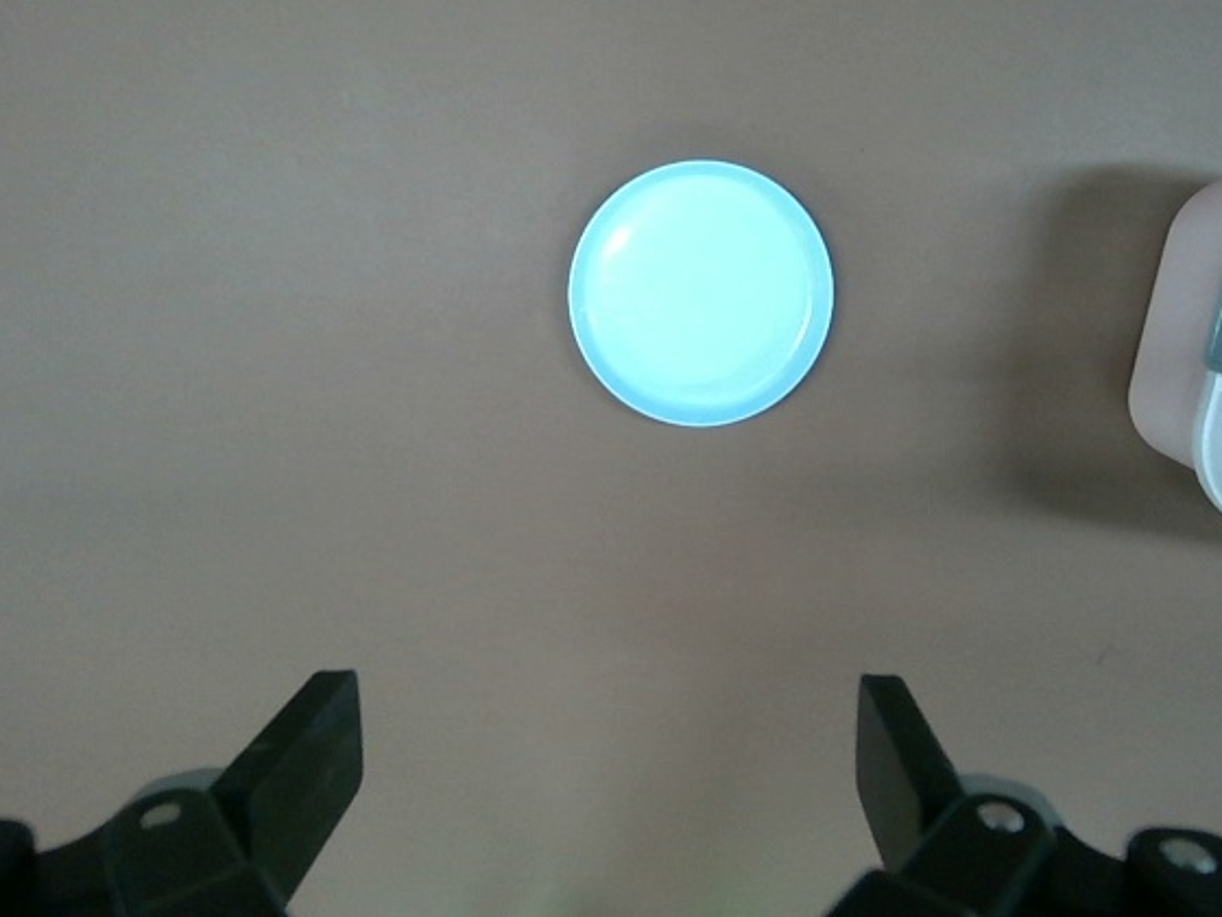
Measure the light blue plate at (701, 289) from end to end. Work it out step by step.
Real size ≈ 18.6 cm
Edges: (701, 160), (701, 424)
Apparent size = 424 - 160 = 264 px
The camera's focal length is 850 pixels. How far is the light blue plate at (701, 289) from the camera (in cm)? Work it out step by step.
Distance from the camera = focal length · real size / apparent size = 850 · 18.6 / 264 = 59.9 cm
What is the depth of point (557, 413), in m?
0.632
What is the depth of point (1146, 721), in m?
0.650
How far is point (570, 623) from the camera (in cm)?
65.8
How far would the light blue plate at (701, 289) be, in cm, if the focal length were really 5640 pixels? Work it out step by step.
Distance from the camera = focal length · real size / apparent size = 5640 · 18.6 / 264 = 397.4 cm
